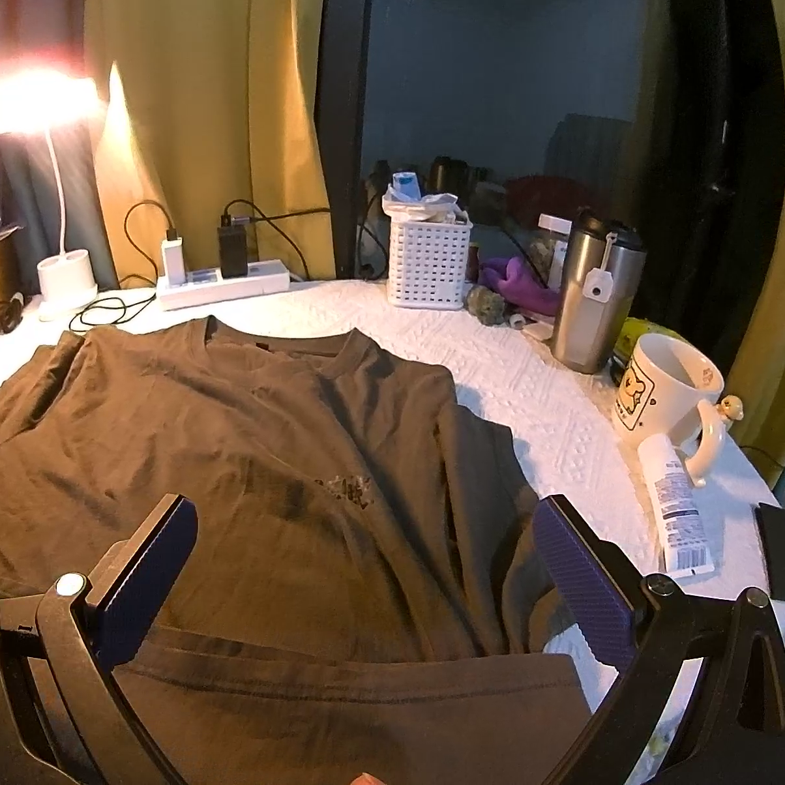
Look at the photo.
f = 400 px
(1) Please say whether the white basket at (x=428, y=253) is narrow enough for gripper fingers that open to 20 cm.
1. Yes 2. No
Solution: 1
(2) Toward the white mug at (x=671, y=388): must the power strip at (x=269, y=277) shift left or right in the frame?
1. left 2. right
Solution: 2
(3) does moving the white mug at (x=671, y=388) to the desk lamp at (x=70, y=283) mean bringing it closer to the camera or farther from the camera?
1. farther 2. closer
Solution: 1
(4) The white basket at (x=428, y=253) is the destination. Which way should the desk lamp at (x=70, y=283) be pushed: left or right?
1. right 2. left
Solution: 1
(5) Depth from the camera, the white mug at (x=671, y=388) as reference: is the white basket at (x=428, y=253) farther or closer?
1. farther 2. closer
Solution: 1
